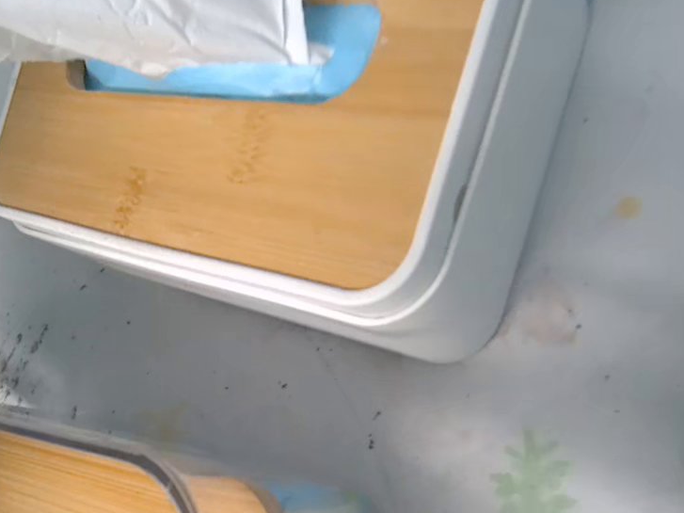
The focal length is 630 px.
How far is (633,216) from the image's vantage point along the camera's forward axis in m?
0.200

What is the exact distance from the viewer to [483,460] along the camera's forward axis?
19.6cm

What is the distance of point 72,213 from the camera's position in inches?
7.92

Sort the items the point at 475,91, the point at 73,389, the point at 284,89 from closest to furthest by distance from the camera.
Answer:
the point at 475,91 < the point at 284,89 < the point at 73,389

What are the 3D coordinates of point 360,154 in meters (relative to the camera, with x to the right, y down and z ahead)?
(0.004, -0.022, 0.160)

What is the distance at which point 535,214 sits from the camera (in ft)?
0.696

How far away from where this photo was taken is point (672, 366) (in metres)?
0.185

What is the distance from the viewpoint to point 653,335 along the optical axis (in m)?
0.189

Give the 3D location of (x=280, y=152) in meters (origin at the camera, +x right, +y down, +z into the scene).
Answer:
(-0.017, -0.024, 0.171)

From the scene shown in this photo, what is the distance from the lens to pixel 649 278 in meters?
0.193

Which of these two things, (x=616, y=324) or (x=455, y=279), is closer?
(x=455, y=279)

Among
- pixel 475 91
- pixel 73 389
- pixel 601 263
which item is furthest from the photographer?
pixel 73 389

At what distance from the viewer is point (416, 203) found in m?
0.150

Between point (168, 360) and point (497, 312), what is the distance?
135 mm

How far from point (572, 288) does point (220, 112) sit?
0.114m

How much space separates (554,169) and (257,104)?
0.096m

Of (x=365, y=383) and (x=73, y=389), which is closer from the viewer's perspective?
(x=365, y=383)

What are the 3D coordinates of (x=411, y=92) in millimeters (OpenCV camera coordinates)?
(15, -34, 159)

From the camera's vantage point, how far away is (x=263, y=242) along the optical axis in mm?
165

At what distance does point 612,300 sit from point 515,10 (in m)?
0.082

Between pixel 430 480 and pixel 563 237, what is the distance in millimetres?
81
